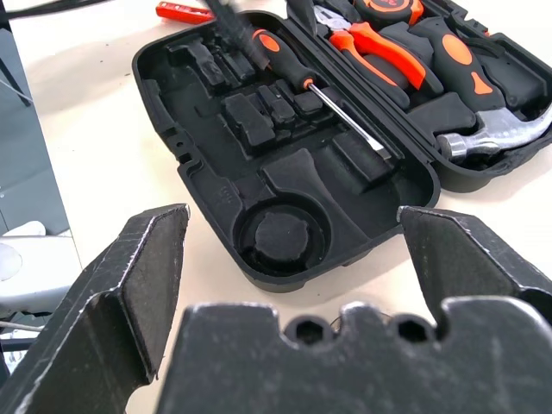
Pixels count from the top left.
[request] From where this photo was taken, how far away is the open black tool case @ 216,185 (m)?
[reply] Somewhere near 0.220 m.
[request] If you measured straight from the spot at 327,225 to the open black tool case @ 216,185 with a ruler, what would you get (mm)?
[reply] Straight line: 75 mm.
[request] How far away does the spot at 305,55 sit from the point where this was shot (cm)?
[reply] Roughly 28.6 cm.
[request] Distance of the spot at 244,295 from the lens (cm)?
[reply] Estimated at 20.3 cm.
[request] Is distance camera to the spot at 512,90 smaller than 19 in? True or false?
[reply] True
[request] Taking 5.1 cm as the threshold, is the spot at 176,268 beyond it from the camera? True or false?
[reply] True
